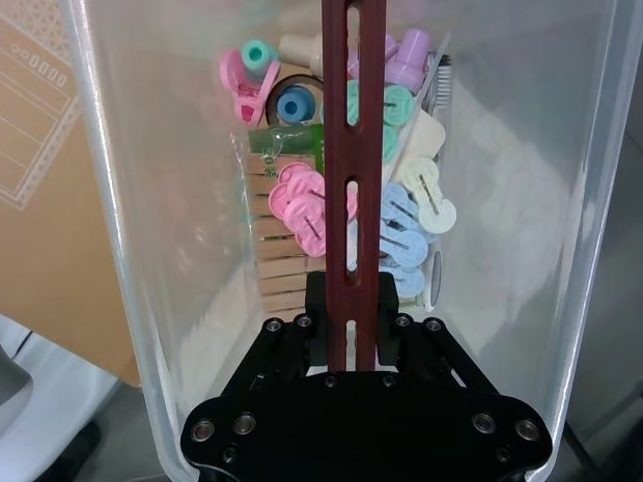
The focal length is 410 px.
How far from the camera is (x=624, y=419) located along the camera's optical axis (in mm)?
1292

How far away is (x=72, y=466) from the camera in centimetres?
106.6

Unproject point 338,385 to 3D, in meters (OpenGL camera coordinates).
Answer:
(0.005, -0.043, -0.120)

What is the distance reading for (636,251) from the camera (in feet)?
3.64

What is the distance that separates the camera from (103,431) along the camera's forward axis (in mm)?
1142

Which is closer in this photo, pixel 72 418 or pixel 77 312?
pixel 77 312

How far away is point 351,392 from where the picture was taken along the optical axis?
0.12m

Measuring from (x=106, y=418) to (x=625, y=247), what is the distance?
1.52 metres

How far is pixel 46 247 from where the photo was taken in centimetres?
47.4

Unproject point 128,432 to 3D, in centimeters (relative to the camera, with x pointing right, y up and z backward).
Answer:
(-55.2, -54.8, -114.8)

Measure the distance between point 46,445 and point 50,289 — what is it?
0.56 m

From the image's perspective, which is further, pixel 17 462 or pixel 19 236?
pixel 17 462

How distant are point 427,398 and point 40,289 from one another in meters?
0.53

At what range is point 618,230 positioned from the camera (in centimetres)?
109.0

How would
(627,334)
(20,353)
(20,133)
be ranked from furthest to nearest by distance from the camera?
(627,334) > (20,353) > (20,133)

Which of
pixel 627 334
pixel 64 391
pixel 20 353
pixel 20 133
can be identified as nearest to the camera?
pixel 20 133

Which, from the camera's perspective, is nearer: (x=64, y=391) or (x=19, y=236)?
(x=19, y=236)

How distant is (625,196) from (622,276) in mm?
233

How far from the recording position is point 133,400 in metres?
1.12

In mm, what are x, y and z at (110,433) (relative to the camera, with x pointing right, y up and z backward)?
(-602, -550, -1146)

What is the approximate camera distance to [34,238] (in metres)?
0.47

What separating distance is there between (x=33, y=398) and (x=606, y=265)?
4.604 feet

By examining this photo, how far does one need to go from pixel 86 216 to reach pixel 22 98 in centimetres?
13.6
